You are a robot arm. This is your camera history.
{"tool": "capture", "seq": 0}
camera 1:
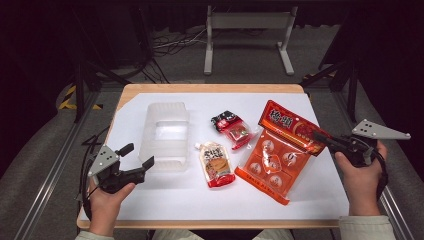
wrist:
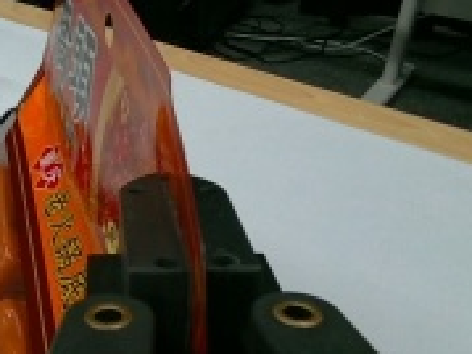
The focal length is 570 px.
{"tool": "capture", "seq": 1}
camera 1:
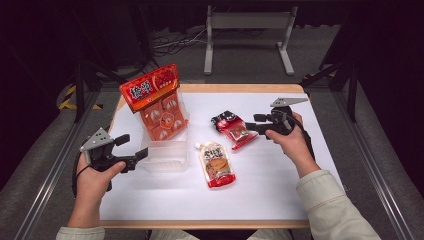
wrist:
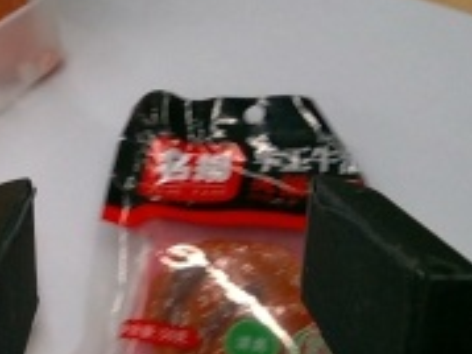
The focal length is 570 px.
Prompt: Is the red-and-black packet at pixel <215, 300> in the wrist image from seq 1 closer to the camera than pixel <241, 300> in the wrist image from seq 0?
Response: nope

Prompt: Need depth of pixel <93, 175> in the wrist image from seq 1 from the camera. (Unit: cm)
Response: around 27.1 cm

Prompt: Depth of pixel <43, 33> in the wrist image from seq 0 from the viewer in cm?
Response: around 58.4 cm

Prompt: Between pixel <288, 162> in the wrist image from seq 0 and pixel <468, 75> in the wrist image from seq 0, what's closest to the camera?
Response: pixel <288, 162> in the wrist image from seq 0

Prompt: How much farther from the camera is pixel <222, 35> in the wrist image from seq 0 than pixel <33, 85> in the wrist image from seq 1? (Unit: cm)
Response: 177.8 cm

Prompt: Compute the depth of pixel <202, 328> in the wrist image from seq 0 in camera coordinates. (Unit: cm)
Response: around 8.1 cm

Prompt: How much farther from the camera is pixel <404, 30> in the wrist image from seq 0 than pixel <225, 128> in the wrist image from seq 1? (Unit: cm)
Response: 149.2 cm

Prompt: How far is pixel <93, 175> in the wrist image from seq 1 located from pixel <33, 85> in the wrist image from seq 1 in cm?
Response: around 8.5 cm

